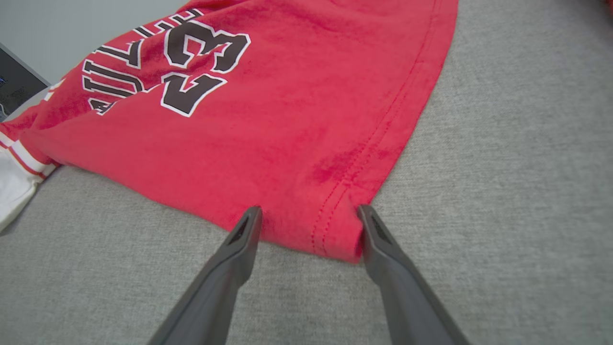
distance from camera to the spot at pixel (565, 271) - 83 mm.
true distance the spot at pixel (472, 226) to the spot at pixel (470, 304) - 31 mm.
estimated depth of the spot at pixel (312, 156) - 130 mm.
